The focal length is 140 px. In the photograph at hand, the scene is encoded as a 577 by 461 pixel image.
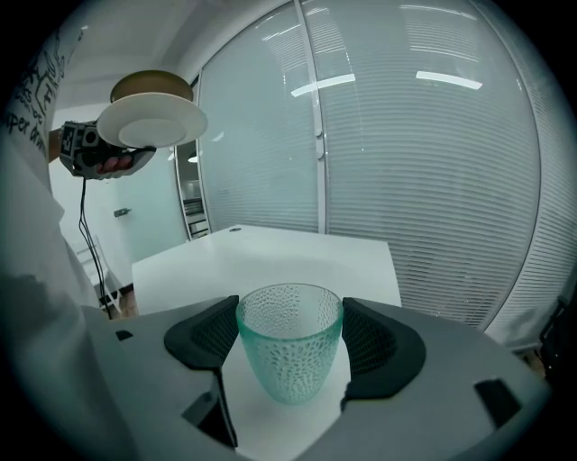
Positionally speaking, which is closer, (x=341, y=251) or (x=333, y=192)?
(x=341, y=251)

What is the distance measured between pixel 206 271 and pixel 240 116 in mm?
920

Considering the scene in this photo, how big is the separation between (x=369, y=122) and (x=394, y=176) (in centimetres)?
23.7

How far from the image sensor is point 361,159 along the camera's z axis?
46.6 centimetres

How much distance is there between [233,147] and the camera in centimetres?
79.8

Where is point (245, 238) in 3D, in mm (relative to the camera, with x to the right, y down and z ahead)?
(-193, 41, 592)

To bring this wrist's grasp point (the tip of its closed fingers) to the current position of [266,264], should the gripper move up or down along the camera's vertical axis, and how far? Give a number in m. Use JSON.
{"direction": "down", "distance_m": 0.048}

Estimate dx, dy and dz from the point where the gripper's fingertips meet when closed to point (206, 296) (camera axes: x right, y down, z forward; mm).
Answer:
(-171, 95, 145)

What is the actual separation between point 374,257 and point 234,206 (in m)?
0.910

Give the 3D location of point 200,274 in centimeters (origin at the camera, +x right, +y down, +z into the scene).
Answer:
(-25.1, 12.9, 33.6)

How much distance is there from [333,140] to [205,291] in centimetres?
68.3

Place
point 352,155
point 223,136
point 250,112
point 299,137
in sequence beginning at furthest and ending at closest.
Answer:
1. point 223,136
2. point 250,112
3. point 299,137
4. point 352,155

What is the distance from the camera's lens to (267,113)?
1.995 feet

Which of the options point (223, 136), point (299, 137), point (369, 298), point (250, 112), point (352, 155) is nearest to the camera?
point (369, 298)

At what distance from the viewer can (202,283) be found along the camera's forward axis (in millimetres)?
298

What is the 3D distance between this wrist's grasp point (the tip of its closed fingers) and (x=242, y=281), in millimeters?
236

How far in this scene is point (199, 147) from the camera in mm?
1009

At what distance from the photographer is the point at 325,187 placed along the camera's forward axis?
1.839 feet

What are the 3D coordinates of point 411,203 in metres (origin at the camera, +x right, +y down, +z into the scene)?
(0.465, -0.099, 0.405)

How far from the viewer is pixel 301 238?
548 millimetres

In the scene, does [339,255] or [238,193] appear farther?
[238,193]

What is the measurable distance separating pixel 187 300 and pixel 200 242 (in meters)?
0.402

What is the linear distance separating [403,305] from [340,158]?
0.758 metres

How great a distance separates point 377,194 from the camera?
0.470 m

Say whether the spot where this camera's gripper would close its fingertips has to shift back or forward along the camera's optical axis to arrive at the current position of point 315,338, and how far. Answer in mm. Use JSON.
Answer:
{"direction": "back", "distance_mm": 49}

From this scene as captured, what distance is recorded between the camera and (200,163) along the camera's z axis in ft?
3.463

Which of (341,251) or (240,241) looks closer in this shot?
(341,251)
